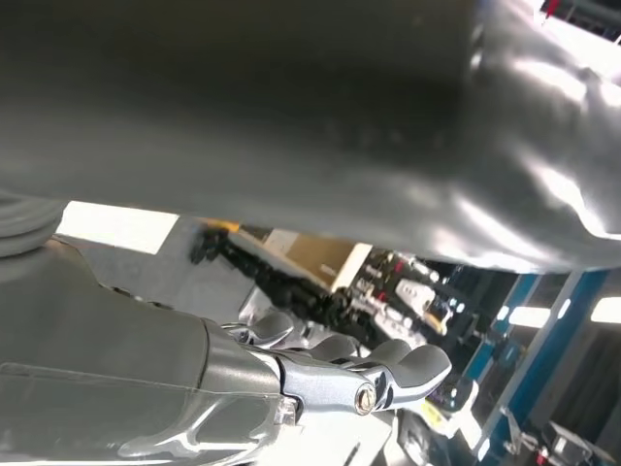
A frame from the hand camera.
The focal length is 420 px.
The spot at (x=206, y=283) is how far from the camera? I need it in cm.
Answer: About 298.1 centimeters from the camera.
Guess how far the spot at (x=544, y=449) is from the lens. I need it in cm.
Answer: 185.6 centimeters from the camera.
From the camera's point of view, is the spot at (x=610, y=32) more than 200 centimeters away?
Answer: Yes.
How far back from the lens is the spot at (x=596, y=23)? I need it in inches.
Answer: 182.7 inches or so.
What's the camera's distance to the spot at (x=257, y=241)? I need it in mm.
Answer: About 3071 millimeters from the camera.
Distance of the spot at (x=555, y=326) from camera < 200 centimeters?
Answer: No.
